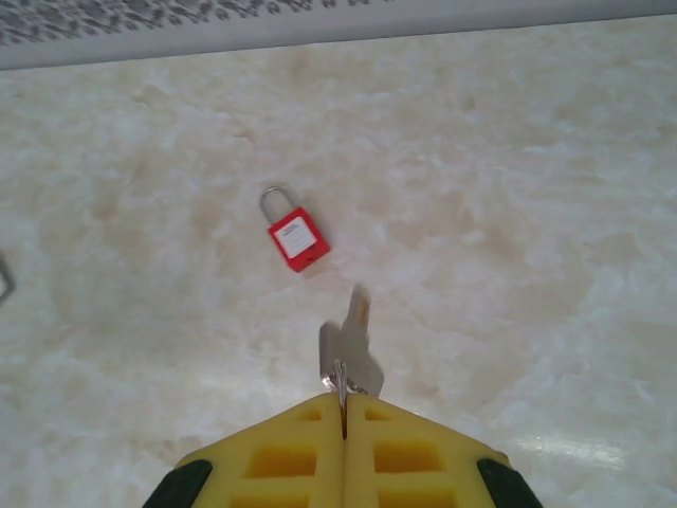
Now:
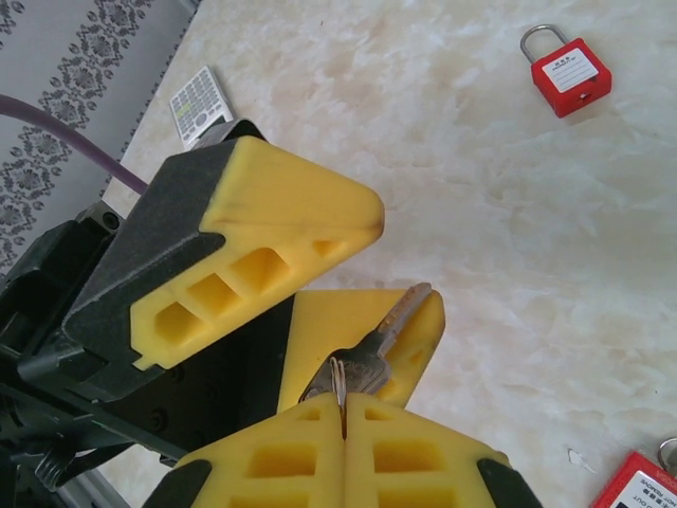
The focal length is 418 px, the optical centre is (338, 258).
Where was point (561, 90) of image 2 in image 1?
[291, 255]
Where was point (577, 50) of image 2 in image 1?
[299, 218]
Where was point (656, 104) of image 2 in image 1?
[361, 262]
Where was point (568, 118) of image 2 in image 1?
[303, 272]
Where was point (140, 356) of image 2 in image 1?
out of view
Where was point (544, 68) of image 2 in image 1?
[277, 233]
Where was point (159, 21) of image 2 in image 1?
out of view
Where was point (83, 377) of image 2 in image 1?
moved
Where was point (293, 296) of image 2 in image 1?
out of view
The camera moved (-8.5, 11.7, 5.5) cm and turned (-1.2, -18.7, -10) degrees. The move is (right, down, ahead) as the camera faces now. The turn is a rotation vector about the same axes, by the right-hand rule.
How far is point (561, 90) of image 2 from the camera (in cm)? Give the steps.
In image 1: (291, 255)
Lens distortion: small
Without the rotation = (291, 255) rotated by (1.2, 18.7, 10) degrees = (430, 250)
Parallax in y = 250 − 90 = 160 px
Pixels from centre = 250 − 258 = -8 px
Depth = (focal length × move down − pixels from centre × move ahead) / parallax = (418 × 11.7 − (-8) × 5.5) / 160 = (4890.6 − (-44)) / 160 = 4934.6 / 160 = 30.8 cm
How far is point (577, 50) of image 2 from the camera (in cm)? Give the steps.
In image 1: (299, 218)
Lens distortion: small
Without the rotation = (299, 218) rotated by (1.2, 18.7, 10) degrees = (445, 214)
Parallax in y = 214 − 50 = 164 px
Pixels from centre = 214 − 258 = -44 px
Depth = (focal length × move down − pixels from centre × move ahead) / parallax = (418 × 11.7 − (-44) × 5.5) / 164 = (4890.6 − (-242)) / 164 = 5132.6 / 164 = 31.3 cm
